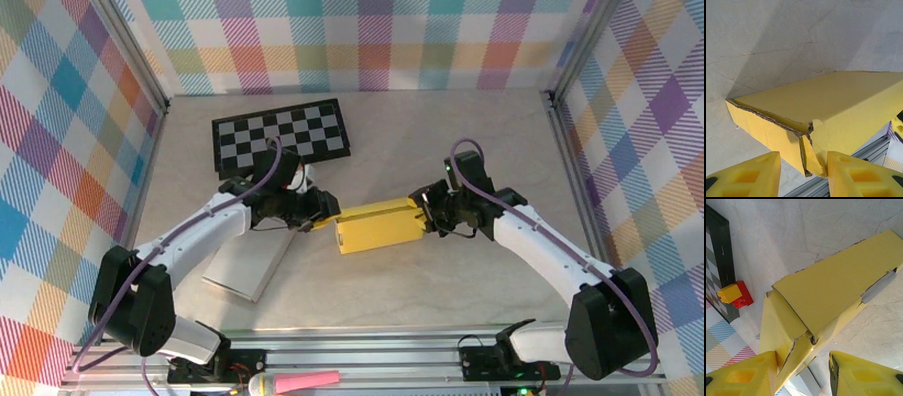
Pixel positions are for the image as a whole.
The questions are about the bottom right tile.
Q: The box seen at x=835, y=285 and point x=884, y=328: which is further from the camera?
a: the box seen at x=835, y=285
b: point x=884, y=328
A: b
Q: Compute the depth of point x=844, y=277 in camera coordinates.
a: 91mm
b: 48mm
c: 173mm
A: a
Q: Please tell me whether point x=775, y=304 or point x=716, y=240 is farther from the camera.
a: point x=716, y=240
b: point x=775, y=304
A: a
